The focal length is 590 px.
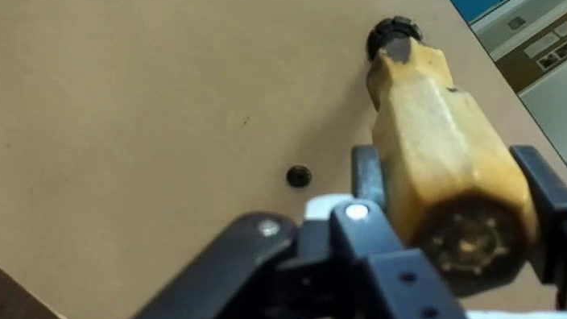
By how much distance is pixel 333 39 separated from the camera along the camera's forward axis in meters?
0.283

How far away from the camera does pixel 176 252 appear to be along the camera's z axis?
346 mm

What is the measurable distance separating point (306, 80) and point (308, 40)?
0.021 meters

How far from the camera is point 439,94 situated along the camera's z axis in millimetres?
175

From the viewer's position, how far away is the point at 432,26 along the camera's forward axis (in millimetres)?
275

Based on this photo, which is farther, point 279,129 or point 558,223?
point 279,129

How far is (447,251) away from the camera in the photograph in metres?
0.132

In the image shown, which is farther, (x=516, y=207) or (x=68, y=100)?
(x=68, y=100)

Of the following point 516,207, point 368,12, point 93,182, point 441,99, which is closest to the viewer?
point 516,207

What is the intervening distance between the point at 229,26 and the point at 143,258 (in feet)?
0.483

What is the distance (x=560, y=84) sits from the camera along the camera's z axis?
3.894 metres

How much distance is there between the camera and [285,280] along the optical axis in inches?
4.63

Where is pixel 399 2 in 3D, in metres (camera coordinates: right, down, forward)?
(0.055, -0.074, 0.271)

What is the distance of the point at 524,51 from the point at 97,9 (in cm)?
484.6

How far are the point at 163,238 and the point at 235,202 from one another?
0.157ft

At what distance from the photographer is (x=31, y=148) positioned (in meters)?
0.323

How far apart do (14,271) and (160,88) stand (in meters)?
0.150

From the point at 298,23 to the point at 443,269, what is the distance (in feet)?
0.572

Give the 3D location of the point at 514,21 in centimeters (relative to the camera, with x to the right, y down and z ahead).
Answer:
(201.5, -120.5, 494.7)

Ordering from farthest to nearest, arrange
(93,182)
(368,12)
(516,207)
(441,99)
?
(93,182)
(368,12)
(441,99)
(516,207)

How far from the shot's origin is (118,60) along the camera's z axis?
0.974ft

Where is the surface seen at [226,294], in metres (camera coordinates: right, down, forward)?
(-0.009, 0.022, 0.102)

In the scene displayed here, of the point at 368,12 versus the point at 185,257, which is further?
the point at 185,257
